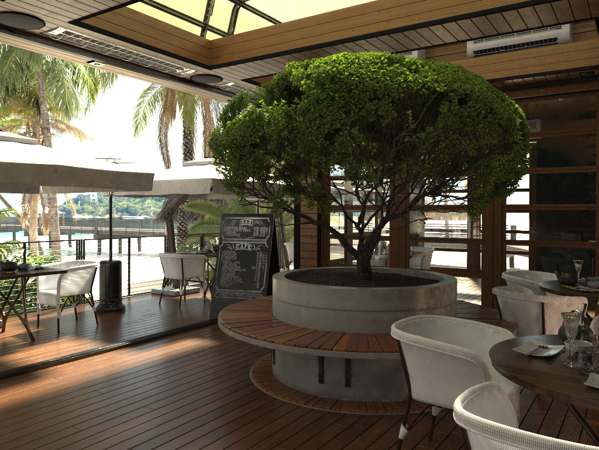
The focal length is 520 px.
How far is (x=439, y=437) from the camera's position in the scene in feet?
10.7

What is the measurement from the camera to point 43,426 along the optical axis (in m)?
3.42

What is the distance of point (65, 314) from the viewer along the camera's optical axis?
7096 millimetres

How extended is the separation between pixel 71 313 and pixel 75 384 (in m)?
3.20

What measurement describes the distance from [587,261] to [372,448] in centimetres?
434

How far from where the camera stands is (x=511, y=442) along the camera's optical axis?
4.97 ft

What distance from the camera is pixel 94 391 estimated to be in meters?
4.10

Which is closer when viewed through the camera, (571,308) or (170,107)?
(571,308)

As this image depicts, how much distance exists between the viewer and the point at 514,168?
3668mm

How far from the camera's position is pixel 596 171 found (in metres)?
6.09

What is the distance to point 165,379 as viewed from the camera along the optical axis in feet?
14.4

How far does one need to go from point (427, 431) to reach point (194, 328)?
357cm

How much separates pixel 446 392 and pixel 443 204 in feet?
15.5

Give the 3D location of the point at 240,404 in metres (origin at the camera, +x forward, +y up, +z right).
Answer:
(3.82, -1.39, -0.44)

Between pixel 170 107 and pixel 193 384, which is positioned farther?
pixel 170 107

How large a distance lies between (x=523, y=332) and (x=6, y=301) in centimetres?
528

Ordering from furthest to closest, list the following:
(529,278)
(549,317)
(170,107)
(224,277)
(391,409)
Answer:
(170,107) → (224,277) → (529,278) → (549,317) → (391,409)

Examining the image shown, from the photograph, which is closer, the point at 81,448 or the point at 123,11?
the point at 81,448

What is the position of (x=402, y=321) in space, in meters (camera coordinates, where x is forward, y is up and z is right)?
(3.04, -0.63, 0.60)

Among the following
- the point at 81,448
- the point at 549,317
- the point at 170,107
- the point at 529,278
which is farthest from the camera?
the point at 170,107

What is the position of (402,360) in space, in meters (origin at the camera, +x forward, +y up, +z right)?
(2.83, -0.79, 0.56)

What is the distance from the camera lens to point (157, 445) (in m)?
3.15

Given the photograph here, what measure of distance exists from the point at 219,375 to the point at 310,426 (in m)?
1.31
